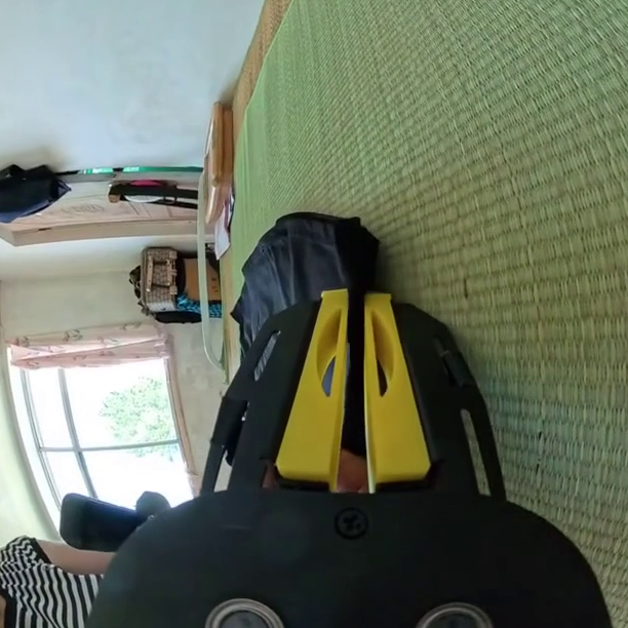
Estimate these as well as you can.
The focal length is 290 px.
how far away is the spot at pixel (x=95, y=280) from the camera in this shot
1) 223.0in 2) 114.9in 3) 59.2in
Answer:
2
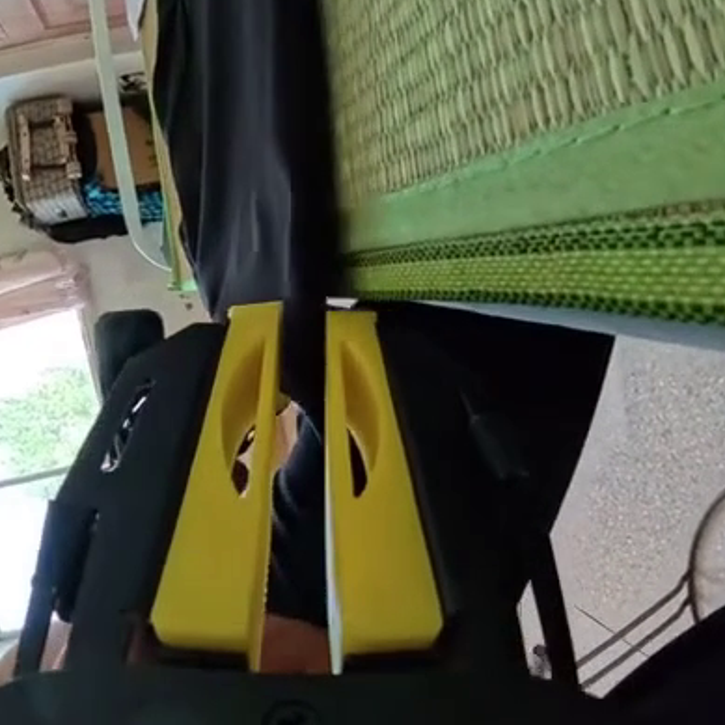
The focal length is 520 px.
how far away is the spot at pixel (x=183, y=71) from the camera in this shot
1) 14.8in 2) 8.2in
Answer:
1
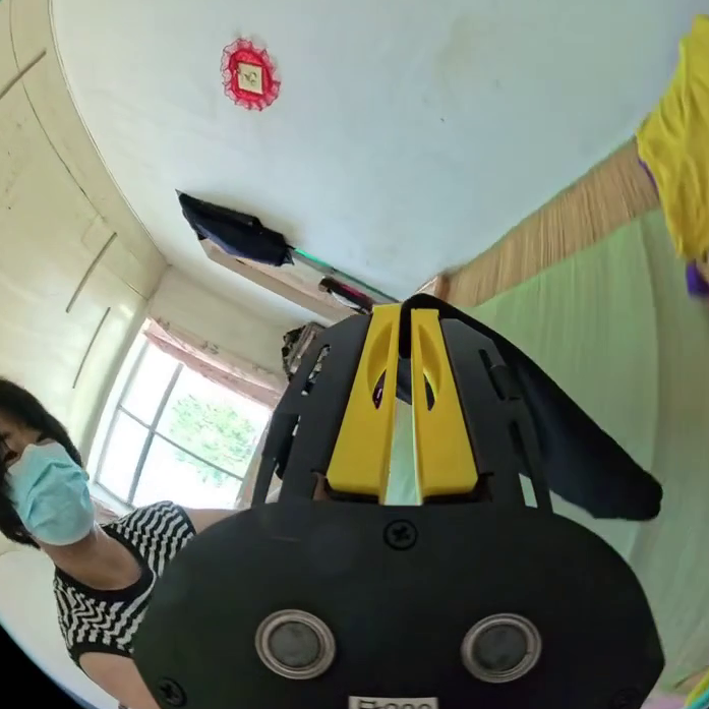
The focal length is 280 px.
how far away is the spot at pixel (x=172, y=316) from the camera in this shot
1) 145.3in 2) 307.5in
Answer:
1
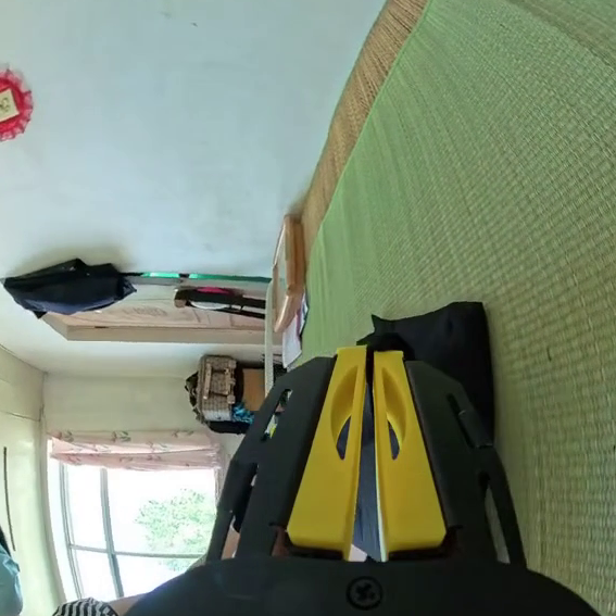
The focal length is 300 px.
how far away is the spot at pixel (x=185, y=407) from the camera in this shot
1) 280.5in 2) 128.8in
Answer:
2
